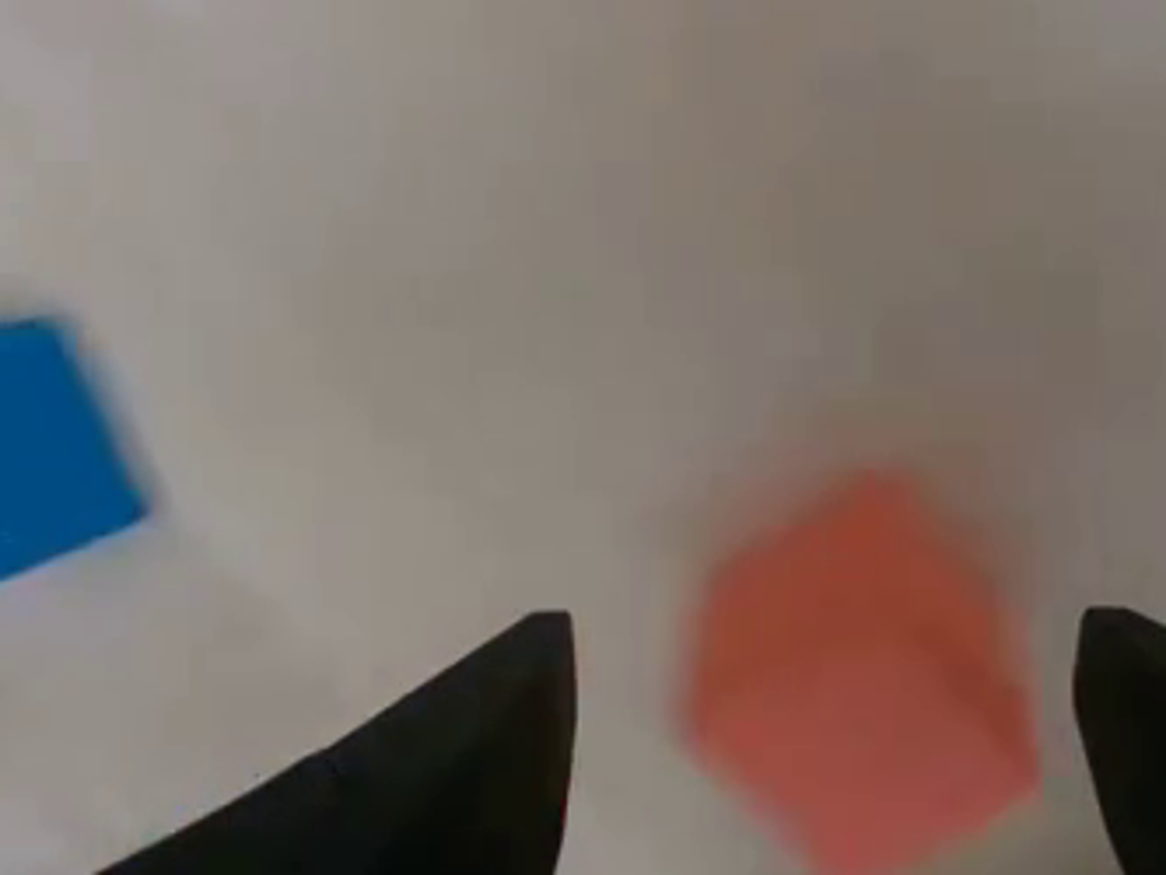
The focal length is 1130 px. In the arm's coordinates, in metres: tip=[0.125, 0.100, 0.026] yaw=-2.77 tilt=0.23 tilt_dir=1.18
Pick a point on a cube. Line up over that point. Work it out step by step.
Cube: at (856, 670)
Where the gripper would land: (840, 488)
Gap right in the picture: about 0.003 m
Gap up in the picture: about -0.008 m
Picture right, in the arm's axes = (cos(yaw), sin(yaw)) = (cos(-2.77), sin(-2.77)) = (-0.932, -0.363)
Picture up, in the arm's axes = (-sin(yaw), cos(yaw)) = (0.363, -0.932)
Move = gap right * picture right + gap up * picture up = 0.003 * (-0.932, -0.363) + (-0.008) * (0.363, -0.932) = (-0.006, 0.006) m
Goal = tip + move = (0.125, 0.100) + (-0.006, 0.006) = (0.119, 0.106) m
Distance to move = sqrt((-0.006)^2 + 0.006^2) = 0.008 m
Lined up to begin with (within 0.02 m)? 0.008 < 0.02, so yes
